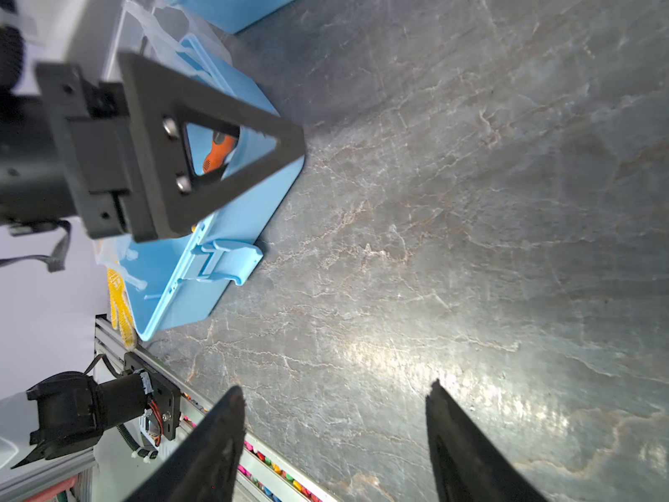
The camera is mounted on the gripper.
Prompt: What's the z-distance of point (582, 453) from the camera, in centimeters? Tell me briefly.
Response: The depth of point (582, 453) is 15.0 centimeters.

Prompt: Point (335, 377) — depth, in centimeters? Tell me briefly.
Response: The distance from the camera to point (335, 377) is 24.2 centimeters.

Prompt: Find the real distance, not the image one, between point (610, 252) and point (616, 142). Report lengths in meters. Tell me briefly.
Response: Between point (610, 252) and point (616, 142), the distance is 0.051 meters.

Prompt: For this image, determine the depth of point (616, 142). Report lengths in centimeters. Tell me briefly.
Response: From the viewpoint of this photo, point (616, 142) is 14.0 centimeters away.

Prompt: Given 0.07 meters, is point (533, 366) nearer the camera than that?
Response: No

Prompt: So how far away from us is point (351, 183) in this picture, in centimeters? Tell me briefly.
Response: The camera sees point (351, 183) at a depth of 23.0 centimeters.

